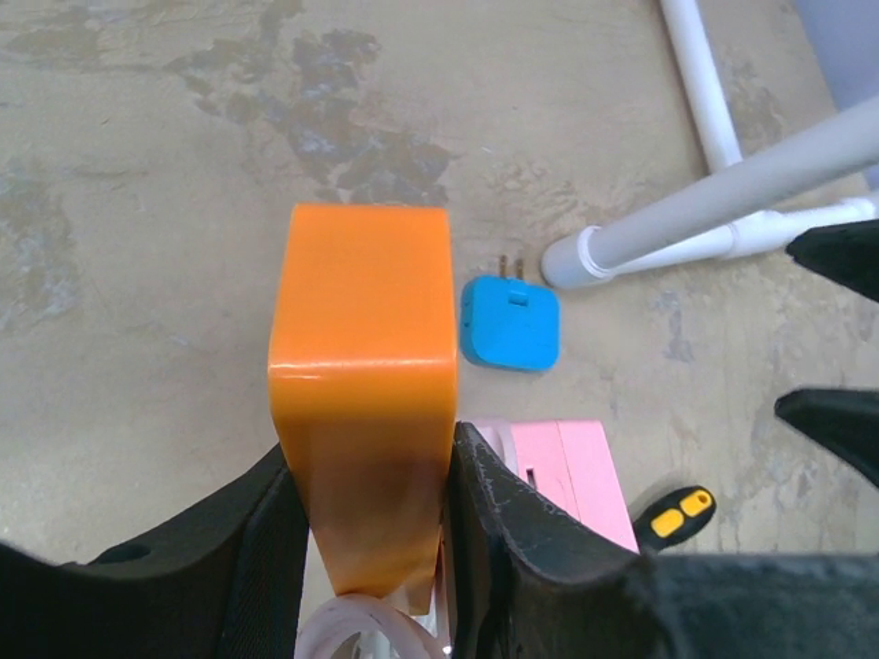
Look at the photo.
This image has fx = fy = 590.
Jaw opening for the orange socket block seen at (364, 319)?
1.2in
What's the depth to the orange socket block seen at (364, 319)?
3.8in
